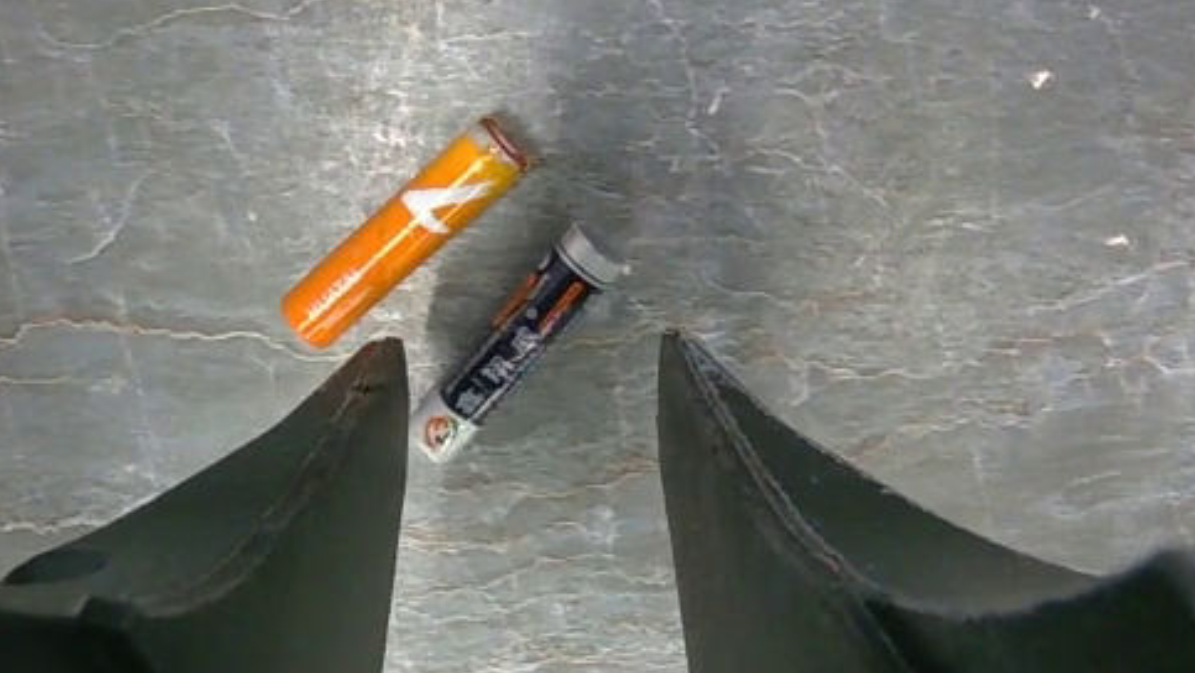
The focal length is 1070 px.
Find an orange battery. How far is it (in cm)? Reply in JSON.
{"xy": [478, 164], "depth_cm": 15.1}
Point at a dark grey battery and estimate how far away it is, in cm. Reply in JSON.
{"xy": [580, 268], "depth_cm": 15.3}
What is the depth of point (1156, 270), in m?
0.152
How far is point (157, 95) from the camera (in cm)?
16.4
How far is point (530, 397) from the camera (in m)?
0.167
